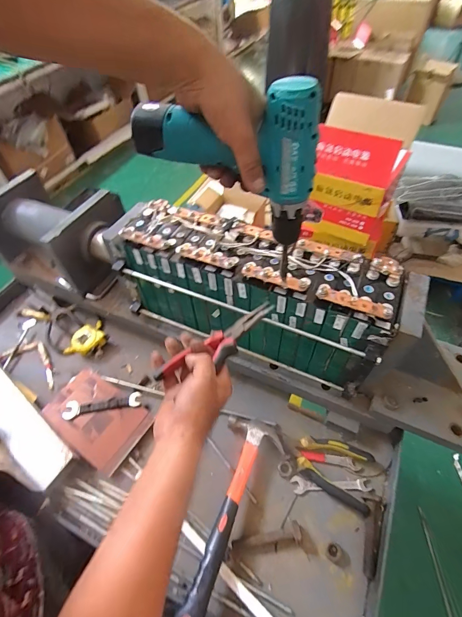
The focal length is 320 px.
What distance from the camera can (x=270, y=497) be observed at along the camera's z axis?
597 mm

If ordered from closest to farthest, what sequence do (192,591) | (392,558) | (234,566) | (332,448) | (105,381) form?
(192,591) → (234,566) → (332,448) → (105,381) → (392,558)

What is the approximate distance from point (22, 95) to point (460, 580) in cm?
314.0

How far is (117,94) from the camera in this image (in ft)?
7.663

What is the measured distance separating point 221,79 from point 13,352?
807 mm

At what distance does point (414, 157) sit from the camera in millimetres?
1817

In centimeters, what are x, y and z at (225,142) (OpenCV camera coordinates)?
(-0.6, -16.8, 32.3)

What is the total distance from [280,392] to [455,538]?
3.179ft

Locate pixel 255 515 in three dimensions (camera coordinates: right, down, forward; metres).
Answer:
(0.044, 0.366, 0.582)

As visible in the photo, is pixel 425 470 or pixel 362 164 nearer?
pixel 362 164

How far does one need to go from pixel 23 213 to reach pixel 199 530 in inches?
31.41

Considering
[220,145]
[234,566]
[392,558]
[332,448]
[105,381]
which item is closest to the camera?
[220,145]

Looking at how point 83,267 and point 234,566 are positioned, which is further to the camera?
point 83,267

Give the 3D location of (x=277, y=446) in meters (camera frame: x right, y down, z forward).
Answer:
(0.088, 0.264, 0.625)

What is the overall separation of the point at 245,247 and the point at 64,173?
93.18 inches

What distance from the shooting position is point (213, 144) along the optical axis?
1.097 ft

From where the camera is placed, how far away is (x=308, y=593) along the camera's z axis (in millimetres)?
521

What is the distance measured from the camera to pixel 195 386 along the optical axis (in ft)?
1.209

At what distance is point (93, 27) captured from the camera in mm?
237

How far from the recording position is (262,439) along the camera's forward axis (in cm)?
64.6

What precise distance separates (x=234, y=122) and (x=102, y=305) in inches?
23.65

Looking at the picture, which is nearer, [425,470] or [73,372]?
[73,372]

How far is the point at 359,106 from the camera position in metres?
1.243
